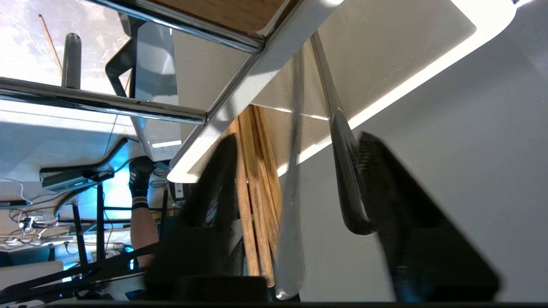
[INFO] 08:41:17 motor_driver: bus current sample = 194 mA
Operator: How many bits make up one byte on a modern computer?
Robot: Eight bits
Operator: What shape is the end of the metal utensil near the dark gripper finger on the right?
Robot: It is a long, rounded shape that narrows into a thin handle.
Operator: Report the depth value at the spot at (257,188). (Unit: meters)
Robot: 0.178
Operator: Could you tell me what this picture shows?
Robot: A tilted close-up from a gripper shows its dark fingers near a long metal utensil and a pale tray with wooden sticks beside it, with metal bars and a cluttered, cable-strewn room in the background.
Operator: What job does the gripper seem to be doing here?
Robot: It seems to be picking up or putting down a metal utensil at a pale tray.
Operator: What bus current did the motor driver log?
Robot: The motor driver logged a bus current of 194 mA.
